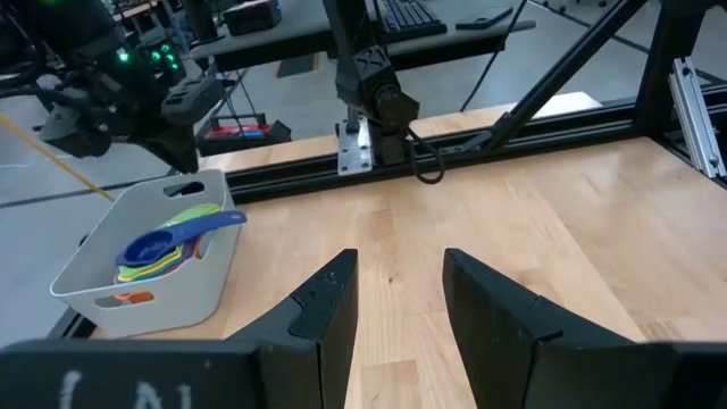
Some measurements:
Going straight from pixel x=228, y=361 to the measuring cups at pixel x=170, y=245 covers 39.0cm.
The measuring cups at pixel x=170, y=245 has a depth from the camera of 37.5cm.
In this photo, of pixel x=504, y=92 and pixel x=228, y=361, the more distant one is pixel x=504, y=92.
